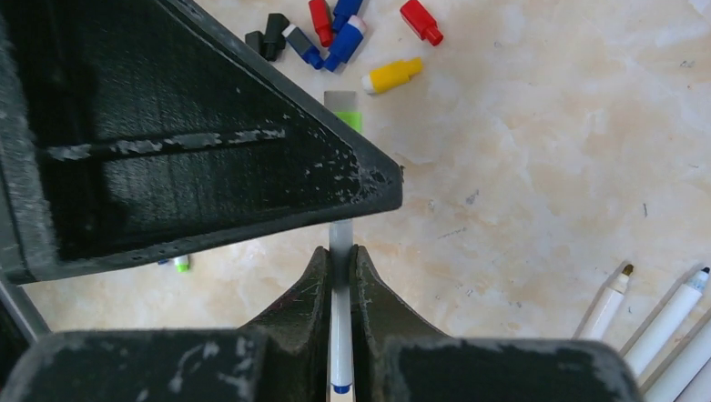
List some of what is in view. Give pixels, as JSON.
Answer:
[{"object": "thin white marker", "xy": [340, 331]}]

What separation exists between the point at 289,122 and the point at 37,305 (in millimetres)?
393

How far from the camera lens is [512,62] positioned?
9.55 inches

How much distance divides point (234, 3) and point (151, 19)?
0.882 ft

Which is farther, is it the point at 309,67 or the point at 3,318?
the point at 3,318

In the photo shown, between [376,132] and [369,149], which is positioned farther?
[376,132]

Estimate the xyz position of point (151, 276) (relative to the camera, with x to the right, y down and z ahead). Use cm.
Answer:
(-16.4, 6.1, 31.5)

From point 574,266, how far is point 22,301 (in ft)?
1.500

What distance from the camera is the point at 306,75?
0.946ft

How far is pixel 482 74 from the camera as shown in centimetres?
24.8

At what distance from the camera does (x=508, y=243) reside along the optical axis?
9.14 inches

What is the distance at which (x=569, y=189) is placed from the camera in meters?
0.225

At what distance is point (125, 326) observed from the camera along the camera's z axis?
318 millimetres

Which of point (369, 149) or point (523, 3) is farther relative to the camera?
point (523, 3)

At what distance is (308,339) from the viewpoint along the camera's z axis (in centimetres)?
6.6

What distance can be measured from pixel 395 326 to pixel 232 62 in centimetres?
6.8

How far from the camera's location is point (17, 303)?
0.357 m

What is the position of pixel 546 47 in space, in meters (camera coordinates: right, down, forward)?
(0.116, -0.093, 0.237)
